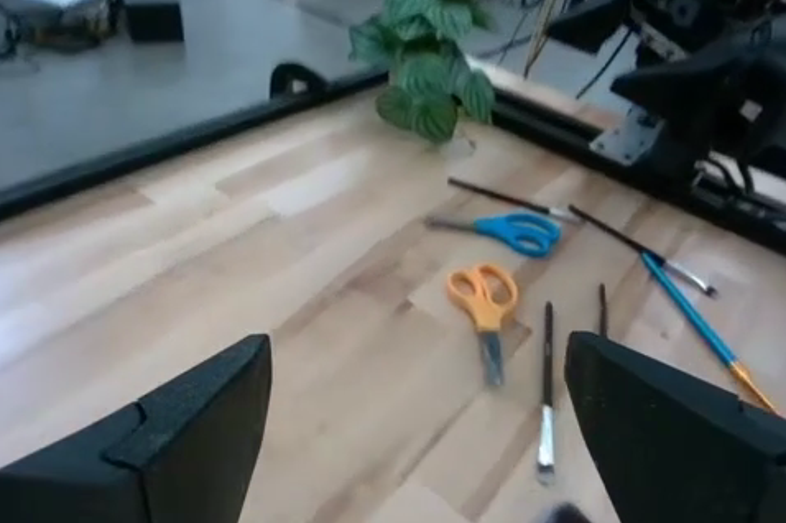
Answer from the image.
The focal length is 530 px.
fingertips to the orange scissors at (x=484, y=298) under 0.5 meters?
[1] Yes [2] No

1

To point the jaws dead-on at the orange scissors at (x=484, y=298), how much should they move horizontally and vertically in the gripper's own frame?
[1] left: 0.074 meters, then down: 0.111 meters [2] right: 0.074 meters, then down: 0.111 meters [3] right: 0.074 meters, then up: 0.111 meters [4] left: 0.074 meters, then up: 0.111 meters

2

